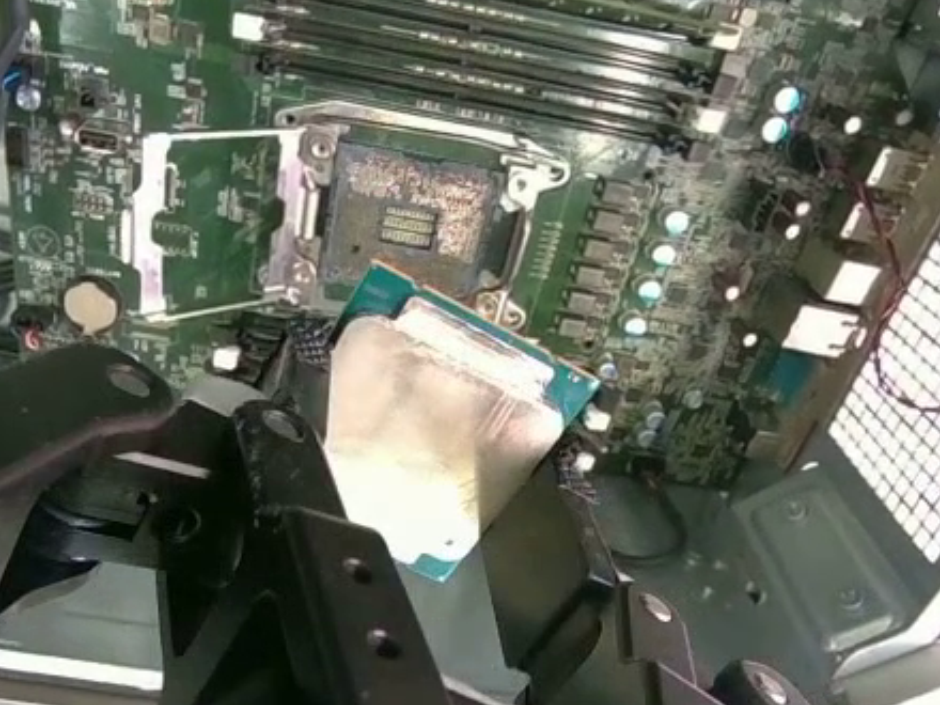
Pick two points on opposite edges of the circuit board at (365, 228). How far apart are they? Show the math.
Actual span ≈ 29.1 cm
Opposite edges: (16, 228), (821, 228)
Apparent span = 821 - 16 = 805 px
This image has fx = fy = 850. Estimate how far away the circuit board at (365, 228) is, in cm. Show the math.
Distance = focal length · actual span / apparent span = 850 · 29.1 / 805 = 30.7 cm
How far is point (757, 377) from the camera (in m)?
0.337
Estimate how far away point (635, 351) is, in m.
0.332
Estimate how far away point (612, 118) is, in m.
0.282
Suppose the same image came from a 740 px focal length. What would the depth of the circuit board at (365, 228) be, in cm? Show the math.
Distance = focal length · actual span / apparent span = 740 · 29.1 / 805 = 26.8 cm
